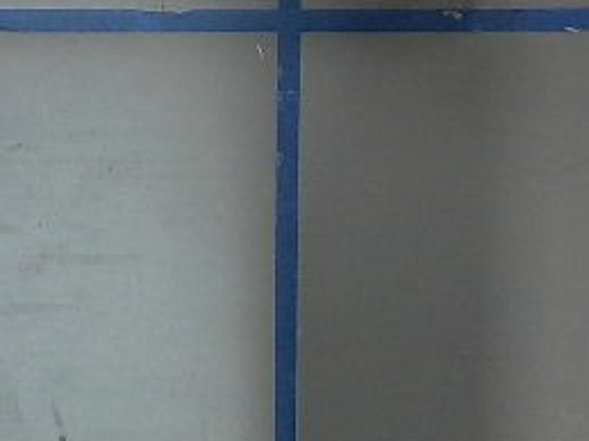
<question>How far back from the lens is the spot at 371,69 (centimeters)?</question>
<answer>I'd say 46.1 cm.</answer>
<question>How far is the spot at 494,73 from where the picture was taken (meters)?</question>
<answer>About 0.464 m from the camera.</answer>
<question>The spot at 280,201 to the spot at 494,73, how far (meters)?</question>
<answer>Best guess: 0.108 m.</answer>
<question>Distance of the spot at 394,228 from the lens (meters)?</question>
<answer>Roughly 0.474 m.</answer>
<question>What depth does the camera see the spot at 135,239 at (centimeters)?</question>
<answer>Estimated at 46.9 cm.</answer>
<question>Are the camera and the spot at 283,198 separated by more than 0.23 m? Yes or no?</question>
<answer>Yes</answer>
